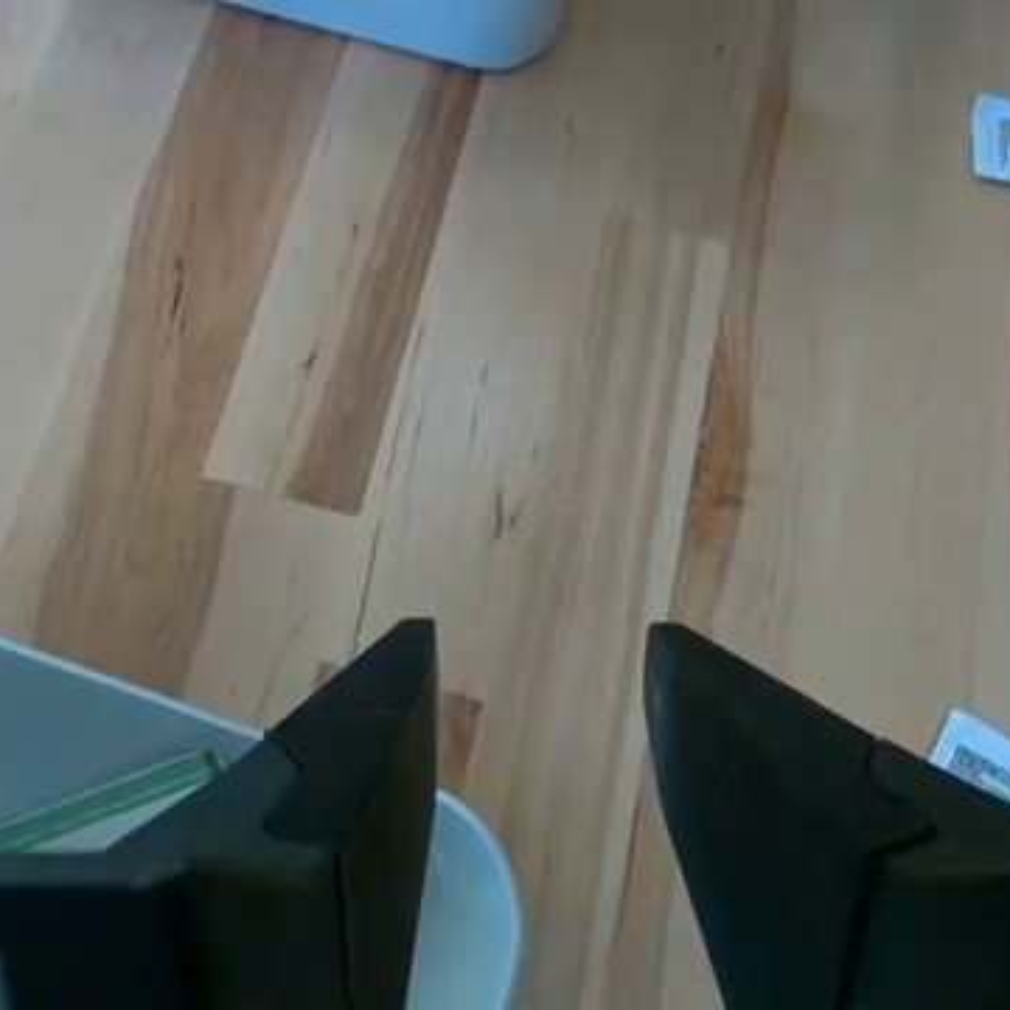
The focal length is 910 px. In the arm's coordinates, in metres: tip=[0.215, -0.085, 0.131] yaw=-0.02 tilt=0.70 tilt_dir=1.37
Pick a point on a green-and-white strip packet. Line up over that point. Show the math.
Green-and-white strip packet: at (77, 826)
Spot straight below the gripper: (438, 760)
Error right in the image ≈ -0.089 m
Error up in the image ≈ -0.016 m
Image right, in the arm's axes = (cos(yaw), sin(yaw)) = (cos(-0.02), sin(-0.02)) = (1.000, -0.020)
Image up, in the arm's axes = (-sin(yaw), cos(yaw)) = (0.020, 1.000)
Move = error right * image right + error up * image up = -0.089 * (1.000, -0.020) + (-0.016) * (0.020, 1.000) = (-0.089, -0.014) m
Goal = tip + move = (0.215, -0.085) + (-0.089, -0.014) = (0.126, -0.099) m
Length of the move = sqrt((-0.089)^2 + (-0.014)^2) = 0.090 m
Already lined up (within 0.02 m)? 0.090 >= 0.02, so no
